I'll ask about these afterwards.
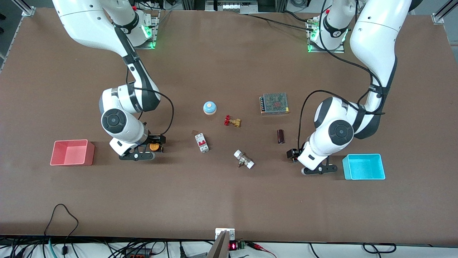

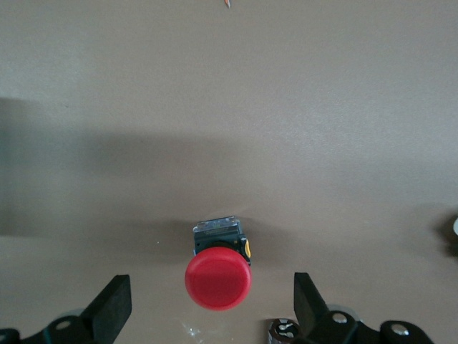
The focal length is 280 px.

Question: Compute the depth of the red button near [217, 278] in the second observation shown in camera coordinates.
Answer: about 0.158 metres

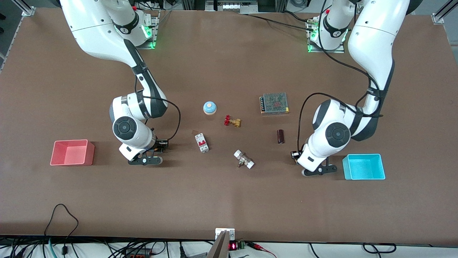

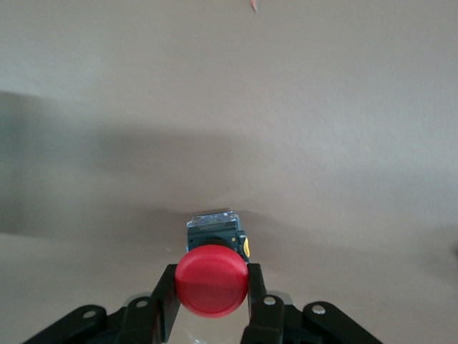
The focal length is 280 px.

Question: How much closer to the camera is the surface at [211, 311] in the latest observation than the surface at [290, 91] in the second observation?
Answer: 0.080 metres

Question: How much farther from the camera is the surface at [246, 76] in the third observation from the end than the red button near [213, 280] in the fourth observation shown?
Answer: 0.079 metres

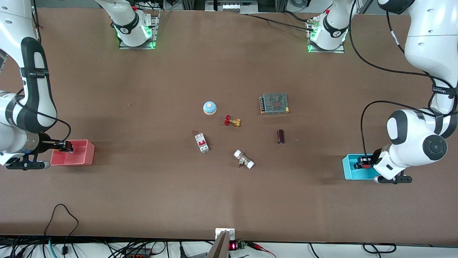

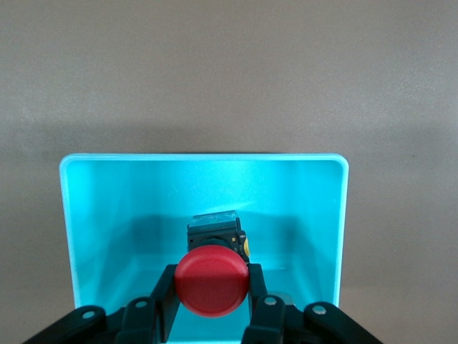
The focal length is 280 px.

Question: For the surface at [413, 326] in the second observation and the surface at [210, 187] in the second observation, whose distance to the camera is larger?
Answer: the surface at [210, 187] in the second observation

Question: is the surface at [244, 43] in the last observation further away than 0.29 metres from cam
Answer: no

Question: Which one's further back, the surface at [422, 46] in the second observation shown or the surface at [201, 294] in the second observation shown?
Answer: the surface at [422, 46] in the second observation shown

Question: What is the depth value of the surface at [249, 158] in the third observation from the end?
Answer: about 0.216 metres

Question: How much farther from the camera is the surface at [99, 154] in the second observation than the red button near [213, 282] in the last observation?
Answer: 0.084 metres

